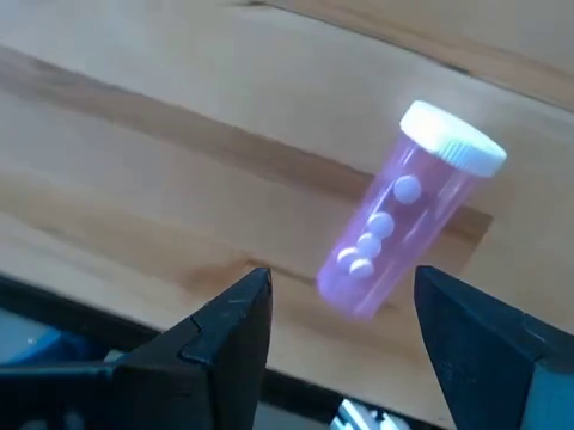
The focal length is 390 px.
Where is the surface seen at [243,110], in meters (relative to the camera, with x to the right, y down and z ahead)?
(-0.013, -0.032, 0.119)

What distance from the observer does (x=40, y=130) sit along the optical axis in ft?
0.449

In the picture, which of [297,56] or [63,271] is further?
[63,271]

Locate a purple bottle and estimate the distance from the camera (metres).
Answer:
(407,214), 0.116 metres

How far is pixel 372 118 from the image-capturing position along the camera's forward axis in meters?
0.112

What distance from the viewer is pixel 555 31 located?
0.093 m

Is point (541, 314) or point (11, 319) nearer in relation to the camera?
point (541, 314)

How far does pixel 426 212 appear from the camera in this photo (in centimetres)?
11.4

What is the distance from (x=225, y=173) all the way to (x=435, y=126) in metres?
0.067

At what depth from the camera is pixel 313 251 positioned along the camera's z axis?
5.31 inches

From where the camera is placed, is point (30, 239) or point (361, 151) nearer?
point (361, 151)

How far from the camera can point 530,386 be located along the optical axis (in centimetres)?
5.8

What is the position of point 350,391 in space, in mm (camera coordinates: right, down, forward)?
(27, 74, 160)

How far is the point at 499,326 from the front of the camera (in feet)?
0.223

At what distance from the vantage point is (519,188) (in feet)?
0.365

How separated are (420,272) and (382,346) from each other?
0.058 meters

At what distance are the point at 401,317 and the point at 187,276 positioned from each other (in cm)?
8.2

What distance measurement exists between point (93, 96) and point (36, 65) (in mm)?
20
